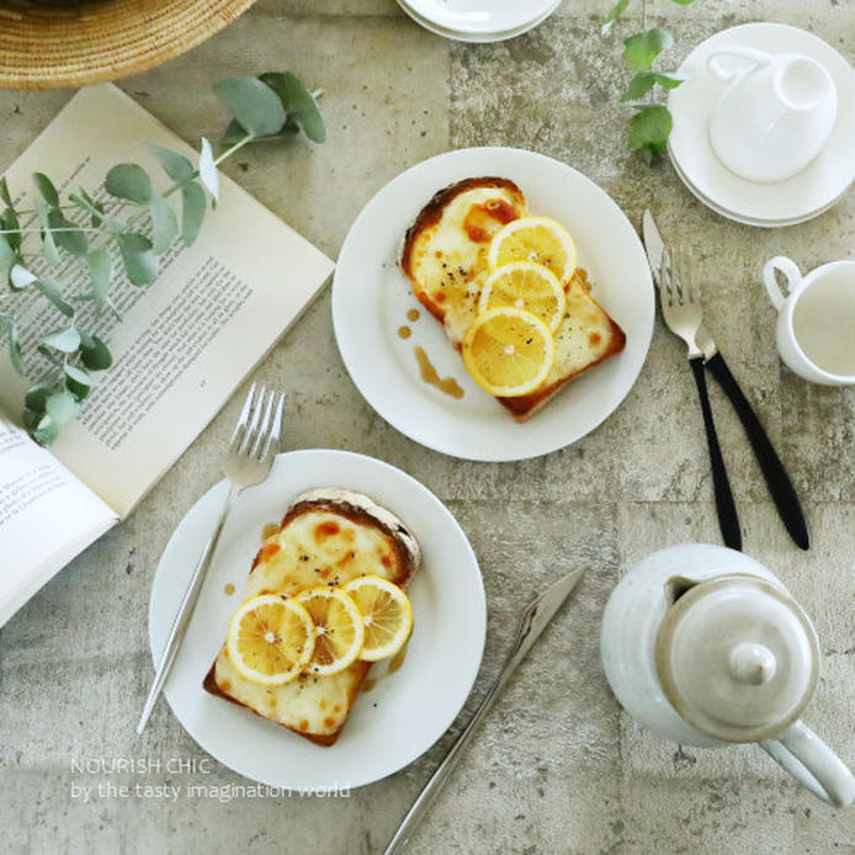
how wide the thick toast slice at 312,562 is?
approximately 87 millimeters
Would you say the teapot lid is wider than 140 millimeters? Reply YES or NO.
NO
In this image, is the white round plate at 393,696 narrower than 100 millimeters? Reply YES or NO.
NO
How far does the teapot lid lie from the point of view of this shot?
approximately 695 millimeters
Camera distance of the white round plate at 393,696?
approximately 822 millimeters
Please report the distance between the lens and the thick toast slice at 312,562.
approximately 808 millimeters
